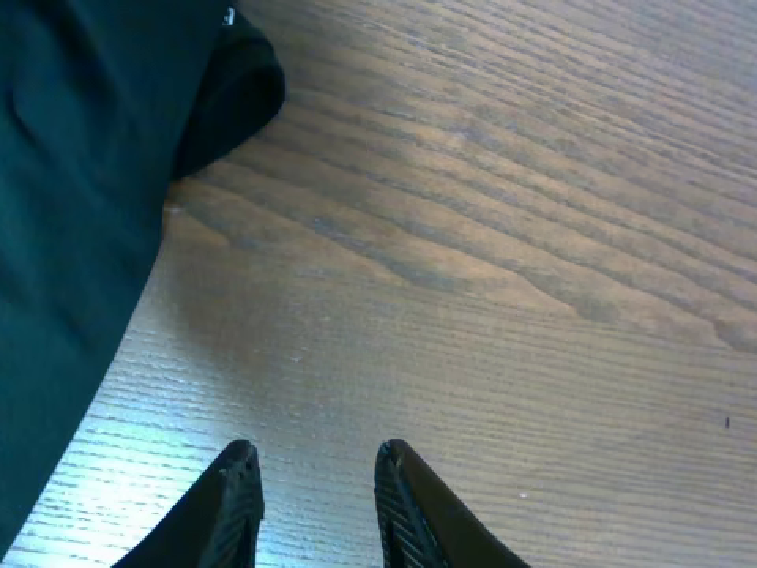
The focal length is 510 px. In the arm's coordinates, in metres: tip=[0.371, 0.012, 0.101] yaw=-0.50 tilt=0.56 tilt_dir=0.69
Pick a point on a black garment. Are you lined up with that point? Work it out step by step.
Black garment: at (8, 125)
Going straight down, the gripper lands at: (251, 386)
Gap right in the image ≈ -0.082 m
Gap up in the image ≈ 0.087 m
Image right, in the arm's axes = (cos(yaw), sin(yaw)) = (cos(-0.50), sin(-0.50)) = (0.878, -0.479)
Image up, in the arm's axes = (-sin(yaw), cos(yaw)) = (0.479, 0.878)
Move = gap right × image right + gap up × image up = -0.082 × (0.878, -0.479) + 0.087 × (0.479, 0.878) = (-0.030, 0.116) m
Target = tip + move = (0.371, 0.012) + (-0.030, 0.116) = (0.341, 0.128) m
Distance to move = √((-0.030)² + 0.116²) = 0.120 m
Lined up (within 0.02 m)? 0.120 ≥ 0.02, so no
